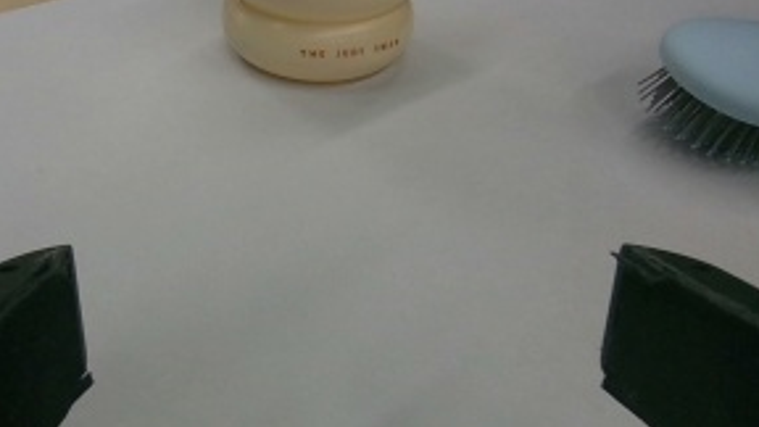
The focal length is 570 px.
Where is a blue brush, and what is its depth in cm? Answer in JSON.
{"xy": [749, 93], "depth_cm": 24.7}
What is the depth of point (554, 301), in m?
0.207
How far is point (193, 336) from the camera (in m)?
0.192
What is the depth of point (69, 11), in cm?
35.6
